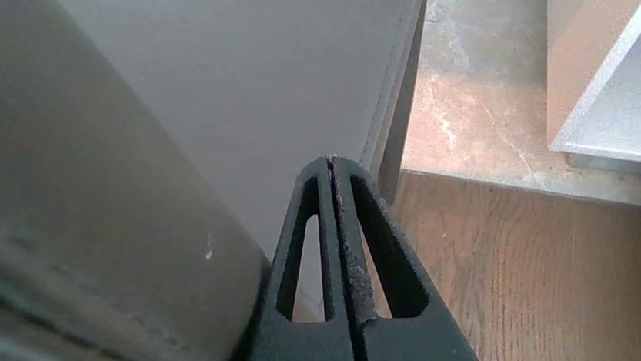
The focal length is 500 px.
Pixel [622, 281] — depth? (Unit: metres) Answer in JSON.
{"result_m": 0.753}
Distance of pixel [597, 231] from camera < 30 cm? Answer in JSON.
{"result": false}
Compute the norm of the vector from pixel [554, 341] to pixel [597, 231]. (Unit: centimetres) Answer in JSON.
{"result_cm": 19.6}
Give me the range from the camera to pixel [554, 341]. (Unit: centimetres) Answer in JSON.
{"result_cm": 71.5}
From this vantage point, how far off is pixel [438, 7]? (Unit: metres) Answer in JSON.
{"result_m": 1.051}
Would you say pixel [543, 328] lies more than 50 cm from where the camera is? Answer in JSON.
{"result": true}
